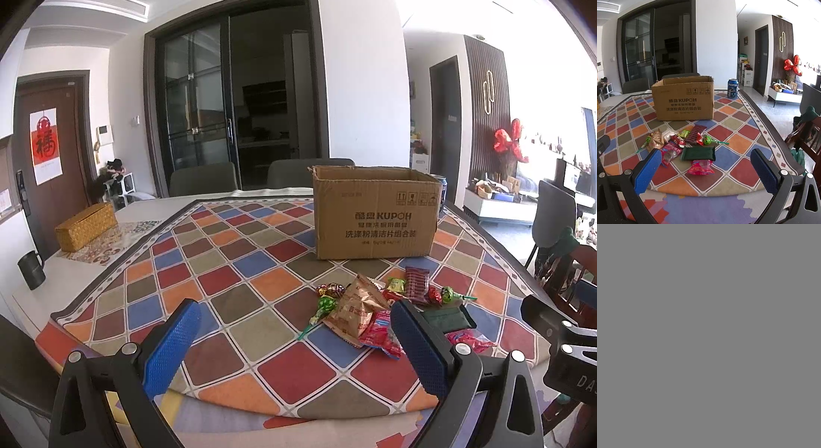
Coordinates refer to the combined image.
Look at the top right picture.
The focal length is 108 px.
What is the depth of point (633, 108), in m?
0.554
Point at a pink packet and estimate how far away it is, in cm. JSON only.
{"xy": [701, 167], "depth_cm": 20.8}
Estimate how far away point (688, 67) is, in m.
1.630
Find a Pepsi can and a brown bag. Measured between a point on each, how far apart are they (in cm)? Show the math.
Pepsi can: pixel (732, 88), depth ≈ 59.4 cm
Brown bag: pixel (656, 140), depth ≈ 26.3 cm
Offset in the image plane ≈ 36.5 cm
Depth offset = 59.4 - 26.3 = 33.1 cm
Total distance = √(offset in the image plane² + depth offset²) = √(36.5² + 33.1²) = 49.3 cm
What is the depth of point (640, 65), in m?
1.542
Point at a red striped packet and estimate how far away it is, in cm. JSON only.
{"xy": [696, 134], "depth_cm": 34.2}
